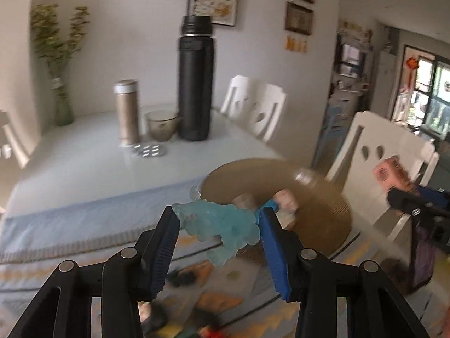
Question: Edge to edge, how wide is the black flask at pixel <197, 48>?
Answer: A grasp on the black flask at pixel <197, 48> requires a jaw opening of about 101 mm.

